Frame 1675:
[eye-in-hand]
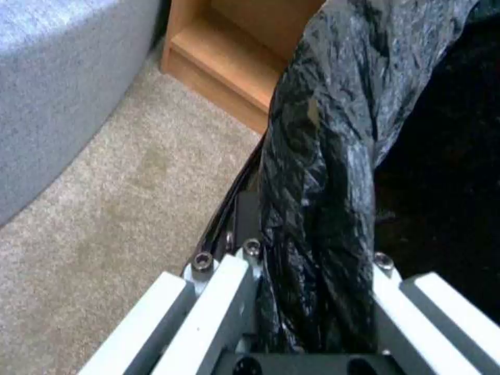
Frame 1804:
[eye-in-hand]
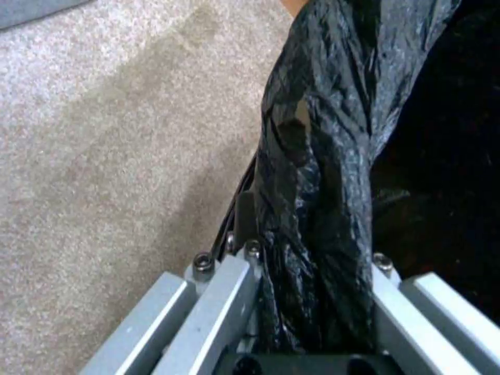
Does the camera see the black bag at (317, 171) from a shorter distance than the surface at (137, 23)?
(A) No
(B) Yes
B
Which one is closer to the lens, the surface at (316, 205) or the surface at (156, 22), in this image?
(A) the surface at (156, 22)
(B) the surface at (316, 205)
B
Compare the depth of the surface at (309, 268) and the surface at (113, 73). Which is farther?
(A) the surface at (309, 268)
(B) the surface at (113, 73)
B
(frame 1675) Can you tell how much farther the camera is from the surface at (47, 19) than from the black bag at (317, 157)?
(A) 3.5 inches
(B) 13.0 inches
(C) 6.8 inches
C
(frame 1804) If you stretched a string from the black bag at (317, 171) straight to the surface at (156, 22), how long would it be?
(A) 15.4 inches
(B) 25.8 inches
A
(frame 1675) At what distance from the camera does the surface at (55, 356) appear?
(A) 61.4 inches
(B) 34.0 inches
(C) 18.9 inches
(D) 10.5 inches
D
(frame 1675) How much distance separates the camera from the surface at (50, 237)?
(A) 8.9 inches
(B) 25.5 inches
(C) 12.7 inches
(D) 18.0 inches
C
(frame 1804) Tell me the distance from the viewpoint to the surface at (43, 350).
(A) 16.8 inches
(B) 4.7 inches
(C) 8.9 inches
C
